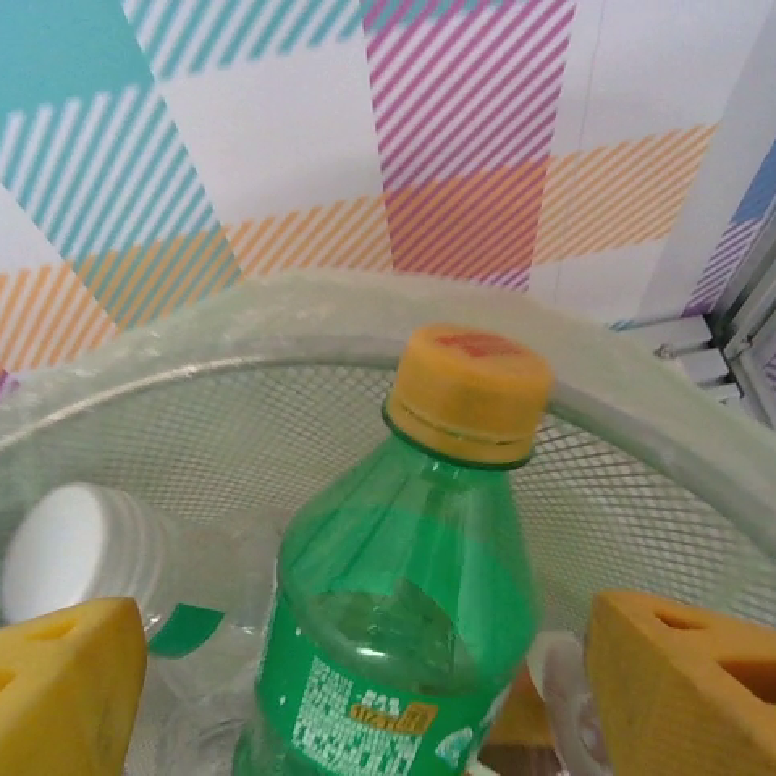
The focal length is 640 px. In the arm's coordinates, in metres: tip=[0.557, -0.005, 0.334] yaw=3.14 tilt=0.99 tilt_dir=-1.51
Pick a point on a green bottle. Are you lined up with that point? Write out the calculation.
Green bottle: pixel (401, 615)
Spot straight below the gripper: (380, 660)
Offset right in the picture ≈ 0.005 m
Offset up in the picture ≈ 0.008 m
Picture right, in the arm's axes = (cos(yaw), sin(yaw)) = (cos(3.14), sin(3.14)) = (-1.000, 0.002)
Picture up, in the arm's axes = (-sin(yaw), cos(yaw)) = (-0.002, -1.000)
Move = offset right × picture right + offset up × picture up = 0.005 × (-1.000, 0.002) + 0.008 × (-0.002, -1.000) = (-0.005, -0.008) m
Target = tip + move = (0.557, -0.005) + (-0.005, -0.008) = (0.552, -0.013) m
Length of the move = √((-0.005)² + (-0.008)²) = 0.009 m
Lined up (within 0.02 m)? 0.009 < 0.02, so yes
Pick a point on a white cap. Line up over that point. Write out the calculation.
White cap: pixel (78, 558)
Spot straight below the gripper: (380, 660)
Offset right in the picture ≈ -0.075 m
Offset up in the picture ≈ 0.026 m
Picture right, in the arm's axes = (cos(yaw), sin(yaw)) = (cos(3.14), sin(3.14)) = (-1.000, 0.002)
Picture up, in the arm's axes = (-sin(yaw), cos(yaw)) = (-0.002, -1.000)
Move = offset right × picture right + offset up × picture up = -0.075 × (-1.000, 0.002) + 0.026 × (-0.002, -1.000) = (0.075, -0.026) m
Target = tip + move = (0.557, -0.005) + (0.075, -0.026) = (0.632, -0.031) m
Length of the move = √(0.075² + (-0.026)²) = 0.079 m
Already lined up (within 0.02 m)? 0.079 ≥ 0.02, so no
